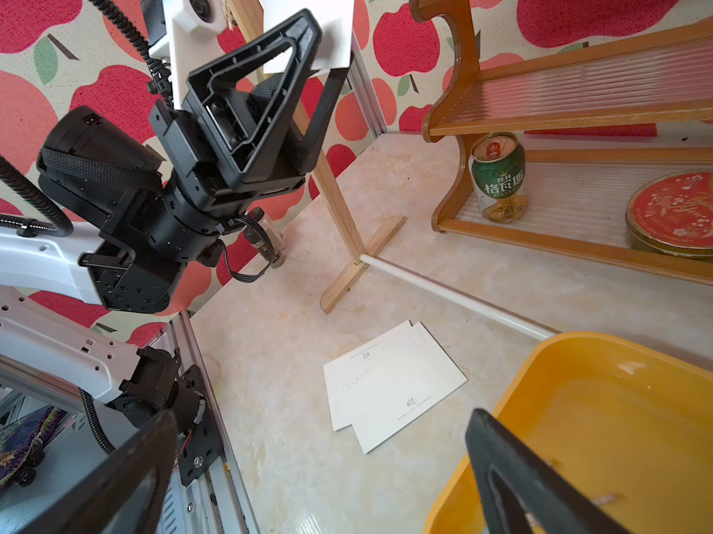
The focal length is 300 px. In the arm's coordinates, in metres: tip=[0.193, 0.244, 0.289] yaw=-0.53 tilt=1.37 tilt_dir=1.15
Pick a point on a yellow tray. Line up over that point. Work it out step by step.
Yellow tray: pixel (633, 421)
Going straight down, the gripper lands: below the image
Error right in the image ≈ 0.159 m
Error up in the image ≈ 0.076 m
Image right, in the arm's axes = (cos(yaw), sin(yaw)) = (cos(-0.53), sin(-0.53)) = (0.863, -0.506)
Image up, in the arm's axes = (-sin(yaw), cos(yaw)) = (0.506, 0.863)
Move = error right × image right + error up × image up = 0.159 × (0.863, -0.506) + 0.076 × (0.506, 0.863) = (0.176, -0.015) m
Target = tip + move = (0.193, 0.244) + (0.176, -0.015) = (0.369, 0.229) m
Length of the move = √(0.176² + (-0.015)²) = 0.177 m
Already lined up (within 0.02 m)? 0.177 ≥ 0.02, so no
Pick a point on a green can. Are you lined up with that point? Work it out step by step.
Green can: pixel (499, 151)
Going straight down, the gripper lands: below the image
Error right in the image ≈ 0.179 m
Error up in the image ≈ 0.341 m
Image right, in the arm's axes = (cos(yaw), sin(yaw)) = (cos(-0.53), sin(-0.53)) = (0.863, -0.506)
Image up, in the arm's axes = (-sin(yaw), cos(yaw)) = (0.506, 0.863)
Move = error right × image right + error up × image up = 0.179 × (0.863, -0.506) + 0.341 × (0.506, 0.863) = (0.327, 0.204) m
Target = tip + move = (0.193, 0.244) + (0.327, 0.204) = (0.520, 0.448) m
Length of the move = √(0.327² + 0.204²) = 0.385 m
Lined up (within 0.02 m)? 0.385 ≥ 0.02, so no
